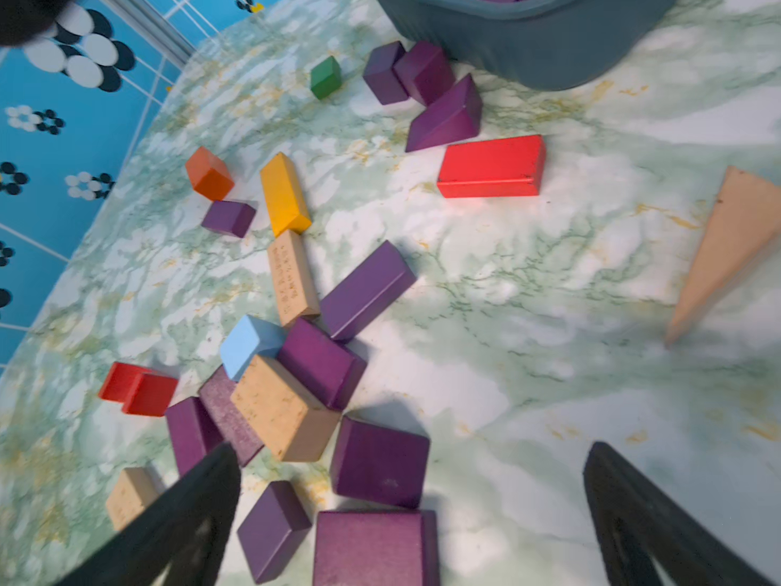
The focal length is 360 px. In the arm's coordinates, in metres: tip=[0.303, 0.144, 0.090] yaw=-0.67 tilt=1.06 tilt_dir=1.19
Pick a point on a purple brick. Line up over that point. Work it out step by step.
Purple brick: at (376, 283)
Where the gripper would land: (487, 471)
Offset right in the picture ≈ -0.052 m
Offset up in the picture ≈ 0.091 m
Picture right, in the arm's axes = (cos(yaw), sin(yaw)) = (cos(-0.67), sin(-0.67)) = (0.784, -0.621)
Picture up, in the arm's axes = (-sin(yaw), cos(yaw)) = (0.621, 0.784)
Move = offset right · picture right + offset up · picture up = -0.052 · (0.784, -0.621) + 0.091 · (0.621, 0.784) = (0.016, 0.104) m
Target = tip + move = (0.303, 0.144) + (0.016, 0.104) = (0.319, 0.248) m
Length of the move = √(0.016² + 0.104²) = 0.105 m
Already lined up (within 0.02 m)? 0.105 ≥ 0.02, so no
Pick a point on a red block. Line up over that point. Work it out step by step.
Red block: at (494, 167)
Where the gripper would land: (487, 471)
Offset right in the picture ≈ 0.025 m
Offset up in the picture ≈ 0.142 m
Picture right, in the arm's axes = (cos(yaw), sin(yaw)) = (cos(-0.67), sin(-0.67)) = (0.784, -0.621)
Picture up, in the arm's axes = (-sin(yaw), cos(yaw)) = (0.621, 0.784)
Move = offset right · picture right + offset up · picture up = 0.025 · (0.784, -0.621) + 0.142 · (0.621, 0.784) = (0.108, 0.096) m
Target = tip + move = (0.303, 0.144) + (0.108, 0.096) = (0.411, 0.240) m
Length of the move = √(0.108² + 0.096²) = 0.144 m
Already lined up (within 0.02 m)? 0.144 ≥ 0.02, so no
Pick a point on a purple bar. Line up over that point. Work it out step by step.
Purple bar: at (316, 360)
Where the gripper would land: (487, 471)
Offset right in the picture ≈ -0.093 m
Offset up in the picture ≈ 0.053 m
Picture right, in the arm's axes = (cos(yaw), sin(yaw)) = (cos(-0.67), sin(-0.67)) = (0.784, -0.621)
Picture up, in the arm's axes = (-sin(yaw), cos(yaw)) = (0.621, 0.784)
Move = offset right · picture right + offset up · picture up = -0.093 · (0.784, -0.621) + 0.053 · (0.621, 0.784) = (-0.040, 0.099) m
Target = tip + move = (0.303, 0.144) + (-0.040, 0.099) = (0.263, 0.243) m
Length of the move = √((-0.040)² + 0.099²) = 0.107 m
Already lined up (within 0.02 m)? 0.107 ≥ 0.02, so no
